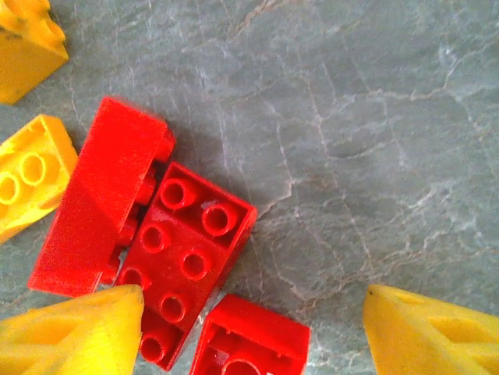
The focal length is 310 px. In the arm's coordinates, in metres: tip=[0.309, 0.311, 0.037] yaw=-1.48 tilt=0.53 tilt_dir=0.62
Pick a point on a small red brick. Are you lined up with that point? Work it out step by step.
Small red brick: at (249, 341)
Spot straight below the gripper: (268, 281)
Offset right in the image ≈ -0.001 m
Offset up in the image ≈ -0.013 m
Image right, in the arm's axes = (cos(yaw), sin(yaw)) = (cos(-1.48), sin(-1.48)) = (0.091, -0.996)
Image up, in the arm's axes = (-sin(yaw), cos(yaw)) = (0.996, 0.091)
Move = offset right × image right + offset up × image up = -0.001 × (0.091, -0.996) + (-0.013) × (0.996, 0.091) = (-0.013, 0.000) m
Goal = tip + move = (0.309, 0.311) + (-0.013, 0.000) = (0.296, 0.311) m
Distance to move = √((-0.013)² + 0.000²) = 0.013 m
Lined up (within 0.02 m)? 0.013 < 0.02, so yes
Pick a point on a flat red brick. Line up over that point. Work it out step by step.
Flat red brick: at (182, 262)
Spot straight below the gripper: (268, 281)
Offset right in the image ≈ -0.021 m
Offset up in the image ≈ 0.012 m
Image right, in the arm's axes = (cos(yaw), sin(yaw)) = (cos(-1.48), sin(-1.48)) = (0.091, -0.996)
Image up, in the arm's axes = (-sin(yaw), cos(yaw)) = (0.996, 0.091)
Move = offset right × image right + offset up × image up = -0.021 × (0.091, -0.996) + 0.012 × (0.996, 0.091) = (0.010, 0.022) m
Goal = tip + move = (0.309, 0.311) + (0.010, 0.022) = (0.319, 0.333) m
Distance to move = √(0.010² + 0.022²) = 0.024 m
Already lined up (within 0.02 m)? 0.024 ≥ 0.02, so no
